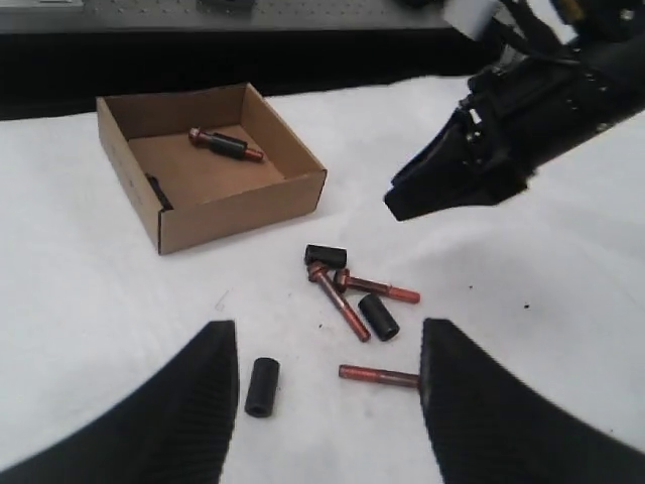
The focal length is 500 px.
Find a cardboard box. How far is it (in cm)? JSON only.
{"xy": [229, 202], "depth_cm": 38.0}
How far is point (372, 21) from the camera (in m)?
0.683
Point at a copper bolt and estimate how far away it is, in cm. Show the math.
Location: (316, 269)
Edge pixels: (310, 264), (370, 336)
Apparent size = sqrt((370 - 310)^2 + (336 - 264)^2) = 94 px
Physical size ≈ 7.4 cm
Depth = focal length * physical size / apparent size = 500 * 7.4 / 94 = 39.4 cm
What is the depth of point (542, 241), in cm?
51.3
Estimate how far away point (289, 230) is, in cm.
43.7
